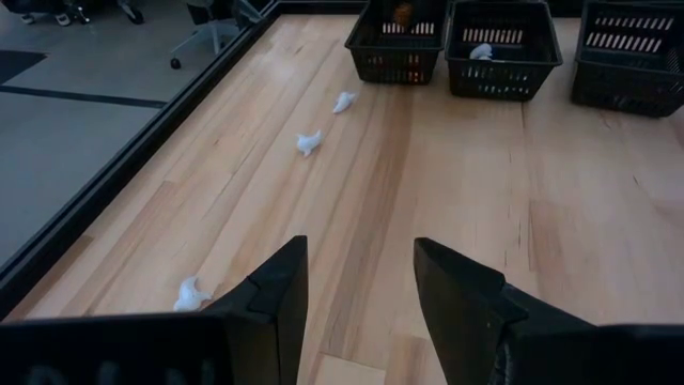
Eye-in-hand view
**Question:** How far does the hand have to reach forward to get level with the white ghost at pixel x=190, y=297?
**Answer:** Looks like 118 mm.

**Question:** Work out how much the end effector should move sideways and vertically to point at the white ghost at pixel x=190, y=297.
**Answer:** I'd say 125 mm left and 104 mm down.

